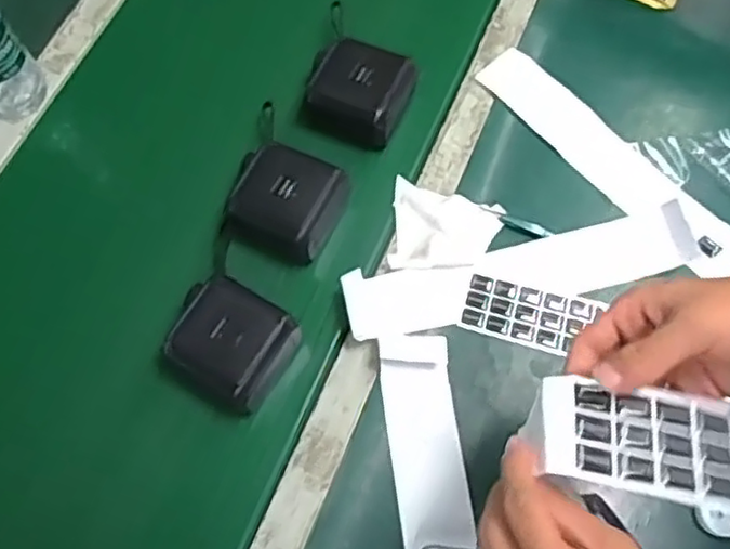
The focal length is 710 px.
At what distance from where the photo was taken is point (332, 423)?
1.995ft

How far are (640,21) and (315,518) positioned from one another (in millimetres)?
599

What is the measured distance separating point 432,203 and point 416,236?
0.039 m

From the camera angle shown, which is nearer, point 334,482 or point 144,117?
point 334,482

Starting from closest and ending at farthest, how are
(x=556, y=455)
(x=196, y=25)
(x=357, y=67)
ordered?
(x=556, y=455), (x=357, y=67), (x=196, y=25)

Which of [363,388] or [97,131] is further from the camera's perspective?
[97,131]

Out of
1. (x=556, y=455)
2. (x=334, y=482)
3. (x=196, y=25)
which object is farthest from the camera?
(x=196, y=25)

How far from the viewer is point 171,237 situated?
2.887ft

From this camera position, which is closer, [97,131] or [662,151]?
[662,151]

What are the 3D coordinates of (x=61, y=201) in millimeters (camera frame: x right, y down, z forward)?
(-374, -89, 850)

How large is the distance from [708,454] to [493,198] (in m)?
0.331

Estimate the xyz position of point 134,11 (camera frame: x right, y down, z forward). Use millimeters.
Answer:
(-278, -317, 819)

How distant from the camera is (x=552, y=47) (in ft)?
2.386

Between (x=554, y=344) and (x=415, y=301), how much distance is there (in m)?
0.125

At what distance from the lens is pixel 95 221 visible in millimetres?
861

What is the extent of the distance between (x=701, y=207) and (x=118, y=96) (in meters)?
0.664

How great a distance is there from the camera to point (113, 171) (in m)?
0.863

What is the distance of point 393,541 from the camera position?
0.581m

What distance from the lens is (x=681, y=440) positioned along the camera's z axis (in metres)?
0.393

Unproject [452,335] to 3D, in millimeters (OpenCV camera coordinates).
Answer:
(76, 52, 627)

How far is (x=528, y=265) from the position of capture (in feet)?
2.125

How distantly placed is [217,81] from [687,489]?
0.703 meters

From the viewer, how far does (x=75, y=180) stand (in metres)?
0.853
